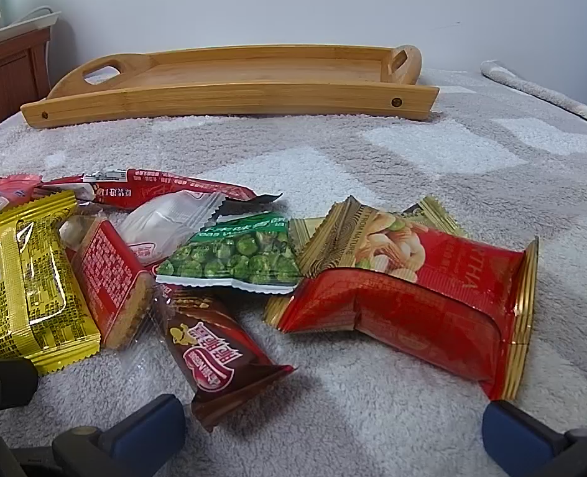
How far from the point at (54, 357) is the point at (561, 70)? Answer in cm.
Approximately 79.5 centimetres.

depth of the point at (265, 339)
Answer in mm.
Approximately 170 millimetres.

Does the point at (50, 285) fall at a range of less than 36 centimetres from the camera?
Yes.

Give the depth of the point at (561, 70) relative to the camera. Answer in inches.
Approximately 25.4 inches.

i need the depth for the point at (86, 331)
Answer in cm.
Approximately 17.6 centimetres.

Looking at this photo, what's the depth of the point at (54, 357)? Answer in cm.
Approximately 17.0 centimetres.

